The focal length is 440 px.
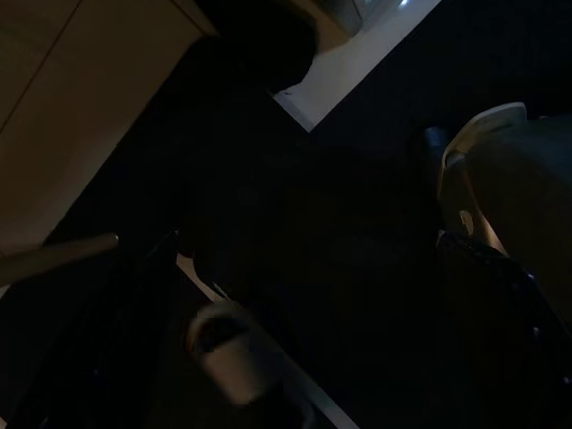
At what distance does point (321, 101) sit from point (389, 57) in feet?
0.331

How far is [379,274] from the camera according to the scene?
0.599 meters

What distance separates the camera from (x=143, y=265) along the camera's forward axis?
8.7 cm

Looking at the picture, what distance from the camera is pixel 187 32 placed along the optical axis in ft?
1.907

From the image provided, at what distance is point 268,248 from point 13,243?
16.88 inches

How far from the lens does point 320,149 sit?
0.582m

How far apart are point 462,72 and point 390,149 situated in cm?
12.7

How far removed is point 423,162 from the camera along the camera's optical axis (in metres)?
0.561

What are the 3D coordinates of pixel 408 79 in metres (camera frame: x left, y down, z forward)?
(-0.156, -0.171, 0.546)

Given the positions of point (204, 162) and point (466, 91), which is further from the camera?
point (204, 162)

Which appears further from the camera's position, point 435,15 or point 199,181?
point 199,181

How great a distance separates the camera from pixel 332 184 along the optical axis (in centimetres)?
58.8

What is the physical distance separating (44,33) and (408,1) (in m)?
0.512

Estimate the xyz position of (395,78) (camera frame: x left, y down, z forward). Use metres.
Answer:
(-0.140, -0.173, 0.548)

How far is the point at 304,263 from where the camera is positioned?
24.21 inches

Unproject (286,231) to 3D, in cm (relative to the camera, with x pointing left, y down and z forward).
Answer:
(-0.1, 2.3, 61.1)

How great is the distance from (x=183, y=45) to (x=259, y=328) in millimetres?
412

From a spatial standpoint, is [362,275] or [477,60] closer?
[477,60]

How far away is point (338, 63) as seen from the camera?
1.825 feet

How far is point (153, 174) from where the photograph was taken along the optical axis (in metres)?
0.635

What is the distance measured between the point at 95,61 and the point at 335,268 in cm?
45.0
